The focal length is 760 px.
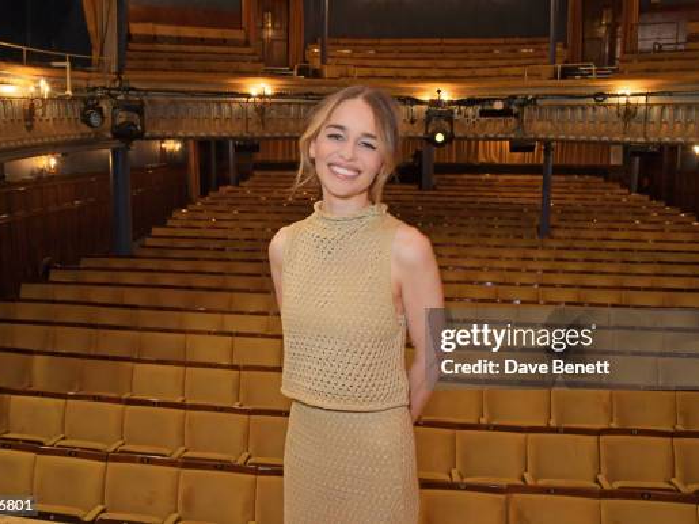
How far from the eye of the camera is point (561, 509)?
3.92 m

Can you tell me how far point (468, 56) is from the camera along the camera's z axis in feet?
56.6

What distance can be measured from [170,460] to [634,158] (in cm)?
1543

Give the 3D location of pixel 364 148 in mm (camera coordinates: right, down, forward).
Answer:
(24, -185, 1246)

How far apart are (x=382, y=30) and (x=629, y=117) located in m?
10.0

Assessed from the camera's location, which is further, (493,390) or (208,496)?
(493,390)

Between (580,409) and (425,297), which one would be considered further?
(580,409)

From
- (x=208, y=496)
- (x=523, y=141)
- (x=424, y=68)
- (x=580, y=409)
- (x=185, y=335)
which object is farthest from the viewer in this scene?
(x=424, y=68)

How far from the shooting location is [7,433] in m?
5.51

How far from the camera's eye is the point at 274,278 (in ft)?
4.70

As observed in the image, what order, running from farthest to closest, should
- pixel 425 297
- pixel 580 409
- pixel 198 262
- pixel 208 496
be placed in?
pixel 198 262, pixel 580 409, pixel 208 496, pixel 425 297

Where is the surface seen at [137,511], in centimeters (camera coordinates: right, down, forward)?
(-121, 143, 438)

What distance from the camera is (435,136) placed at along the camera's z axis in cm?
1106

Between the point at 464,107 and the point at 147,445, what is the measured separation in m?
8.81

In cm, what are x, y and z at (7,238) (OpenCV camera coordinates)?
(-465, -32, 1037)

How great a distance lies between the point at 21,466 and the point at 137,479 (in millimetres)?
730

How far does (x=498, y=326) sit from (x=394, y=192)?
926cm

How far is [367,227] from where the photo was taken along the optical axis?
1.25 meters

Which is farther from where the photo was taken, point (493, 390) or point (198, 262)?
point (198, 262)

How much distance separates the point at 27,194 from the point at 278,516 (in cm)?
819

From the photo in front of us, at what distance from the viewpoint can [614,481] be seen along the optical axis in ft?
15.7

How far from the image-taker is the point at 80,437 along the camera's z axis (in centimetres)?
535

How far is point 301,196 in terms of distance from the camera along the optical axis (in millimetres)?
15806
